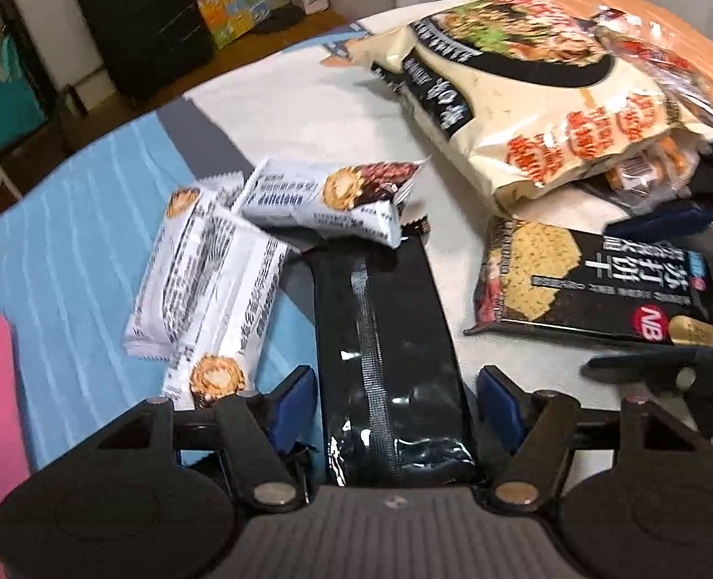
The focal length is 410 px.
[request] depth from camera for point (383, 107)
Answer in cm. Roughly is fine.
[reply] about 25 centimeters
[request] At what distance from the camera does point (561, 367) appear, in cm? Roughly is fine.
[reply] about 16 centimeters
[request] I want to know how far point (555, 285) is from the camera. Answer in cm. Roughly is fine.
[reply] about 16 centimeters
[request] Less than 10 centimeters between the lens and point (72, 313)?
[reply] no
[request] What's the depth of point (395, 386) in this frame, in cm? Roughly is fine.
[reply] about 16 centimeters
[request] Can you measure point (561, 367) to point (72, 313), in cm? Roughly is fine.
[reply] about 26 centimeters
